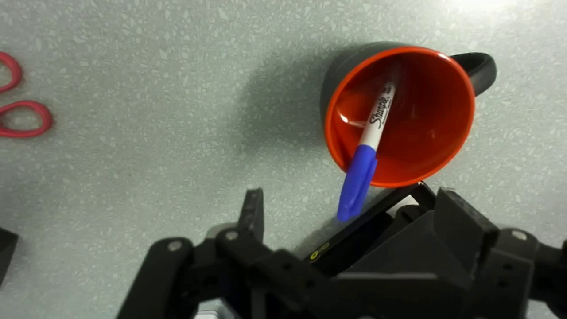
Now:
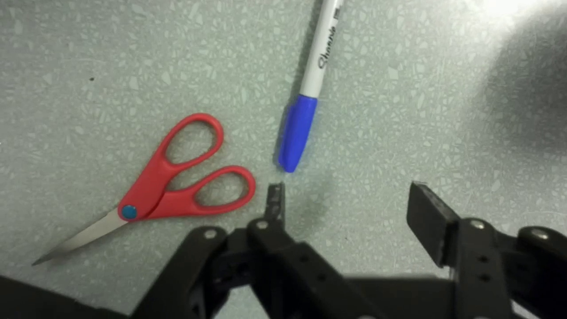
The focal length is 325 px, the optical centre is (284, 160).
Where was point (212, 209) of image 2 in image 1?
[16, 132]
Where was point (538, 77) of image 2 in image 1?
[272, 82]
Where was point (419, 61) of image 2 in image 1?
[183, 49]
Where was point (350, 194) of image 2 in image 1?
[132, 142]
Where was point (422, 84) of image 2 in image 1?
[186, 68]
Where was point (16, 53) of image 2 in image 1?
out of view
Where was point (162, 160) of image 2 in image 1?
out of view
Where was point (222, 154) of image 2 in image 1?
[22, 90]
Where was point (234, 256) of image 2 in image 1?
on the gripper
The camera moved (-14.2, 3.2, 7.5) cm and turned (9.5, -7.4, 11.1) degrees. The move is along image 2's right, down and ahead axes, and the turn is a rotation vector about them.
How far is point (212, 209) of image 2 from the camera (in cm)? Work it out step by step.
In image 1: (16, 132)
Lens distortion: small
With the camera's turn undone = (16, 132) rotated by (-9.5, 7.4, -11.1) degrees = (82, 230)
Parallax in x = 82 − 212 = -130 px
Pixels from centre = 82 − 284 = -202 px
Depth = (focal length × move right − pixels from centre × move ahead) / parallax = (325 × (-14.2) − (-202) × 7.5) / (-130) = (-4615 − (-1515)) / (-130) = -3100 / (-130) = 23.8 cm
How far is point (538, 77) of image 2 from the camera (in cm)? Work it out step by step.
In image 1: (272, 82)
Lens distortion: small
With the camera's turn undone = (272, 82) rotated by (-9.5, 7.4, -11.1) degrees = (304, 137)
Parallax in x = 304 − 538 = -234 px
Pixels from centre = 304 − 284 = 20 px
Depth = (focal length × move right − pixels from centre × move ahead) / parallax = (325 × (-14.2) − 20 × 7.5) / (-234) = (-4615 − 150) / (-234) = -4765 / (-234) = 20.4 cm
